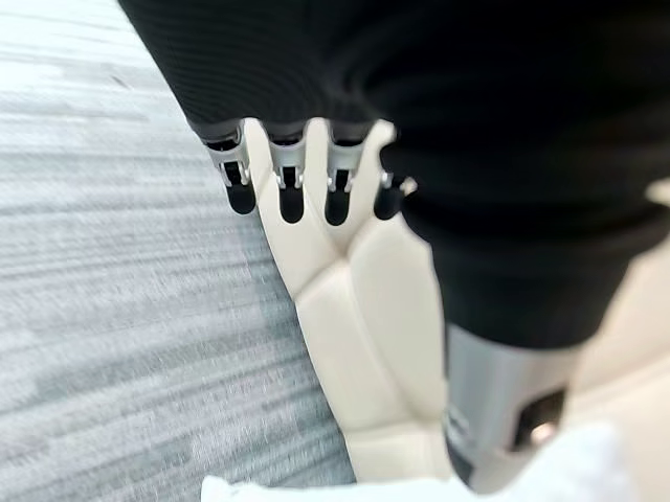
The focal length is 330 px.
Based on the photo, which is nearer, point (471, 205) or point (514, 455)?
point (471, 205)

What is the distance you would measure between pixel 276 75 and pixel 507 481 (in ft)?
0.374

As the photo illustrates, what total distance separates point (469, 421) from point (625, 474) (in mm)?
178

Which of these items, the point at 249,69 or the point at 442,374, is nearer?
the point at 249,69

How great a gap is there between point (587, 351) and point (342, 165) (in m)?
0.182

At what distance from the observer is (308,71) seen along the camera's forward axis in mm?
66

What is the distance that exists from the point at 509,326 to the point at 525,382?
1.5 cm

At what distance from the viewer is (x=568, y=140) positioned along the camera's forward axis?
4.7 centimetres

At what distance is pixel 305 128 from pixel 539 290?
11.1 cm

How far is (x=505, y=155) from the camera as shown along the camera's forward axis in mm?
51

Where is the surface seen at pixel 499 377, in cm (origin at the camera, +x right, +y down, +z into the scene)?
(3.3, 2.3, 6.9)

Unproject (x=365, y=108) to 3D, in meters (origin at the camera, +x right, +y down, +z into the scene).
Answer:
(0.005, -0.034, 0.069)

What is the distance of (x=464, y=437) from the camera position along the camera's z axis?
83mm

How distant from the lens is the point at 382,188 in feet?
0.505

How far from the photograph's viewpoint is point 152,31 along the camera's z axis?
0.063m

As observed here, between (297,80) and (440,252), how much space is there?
1.86 inches

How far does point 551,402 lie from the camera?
70 mm

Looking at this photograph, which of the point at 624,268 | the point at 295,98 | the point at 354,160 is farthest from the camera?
the point at 354,160

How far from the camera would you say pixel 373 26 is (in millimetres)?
50

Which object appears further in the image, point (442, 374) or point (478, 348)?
point (442, 374)

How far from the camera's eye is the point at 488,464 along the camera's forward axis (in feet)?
0.273

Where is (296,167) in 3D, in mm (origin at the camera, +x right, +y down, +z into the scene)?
(-23, -52, 167)

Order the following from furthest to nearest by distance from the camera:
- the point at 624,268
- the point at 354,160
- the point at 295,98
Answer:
1. the point at 354,160
2. the point at 295,98
3. the point at 624,268
